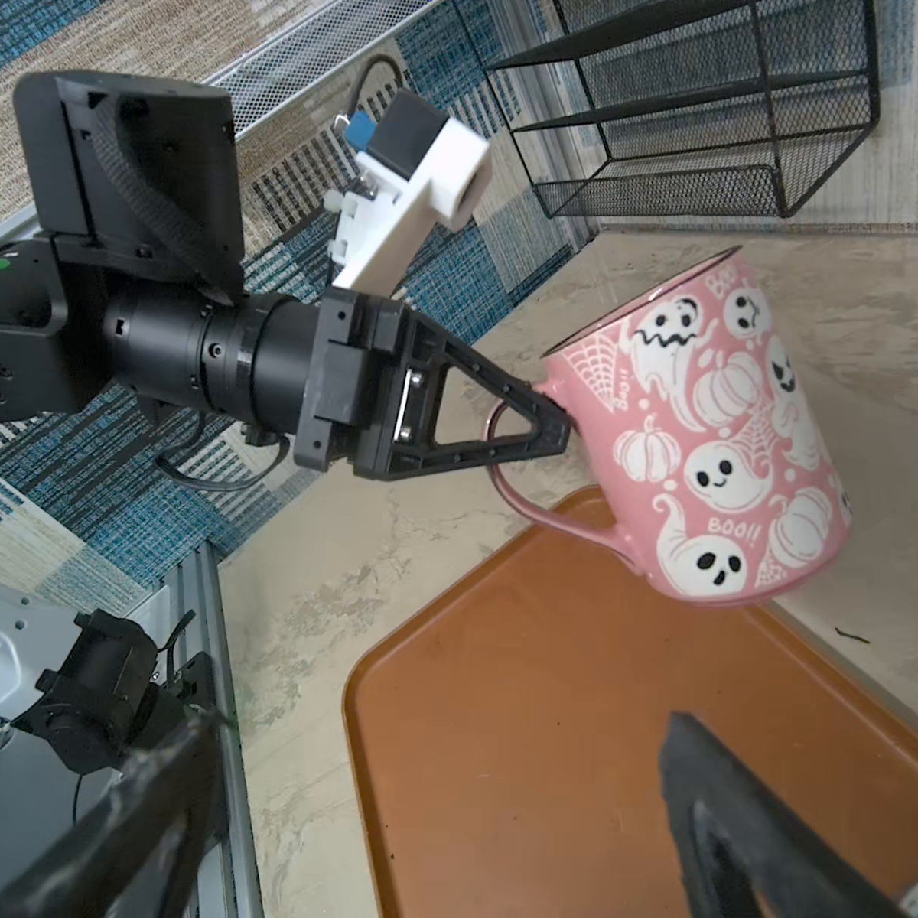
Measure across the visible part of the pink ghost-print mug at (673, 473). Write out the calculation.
True size ~ 11.6 cm
Edges: (592, 323), (744, 603)
Apparent size = sqrt((744 - 592)**2 + (603 - 323)**2) = 319 px
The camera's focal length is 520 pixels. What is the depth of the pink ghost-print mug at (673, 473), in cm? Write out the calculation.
Depth = focal length * true size / apparent size = 520 * 11.6 / 319 = 18.9 cm
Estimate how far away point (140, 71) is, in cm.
54.3
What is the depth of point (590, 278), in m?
0.69
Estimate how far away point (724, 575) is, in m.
0.20
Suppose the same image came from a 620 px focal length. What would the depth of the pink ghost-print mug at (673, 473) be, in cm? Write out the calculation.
Depth = focal length * true size / apparent size = 620 * 11.6 / 319 = 22.5 cm
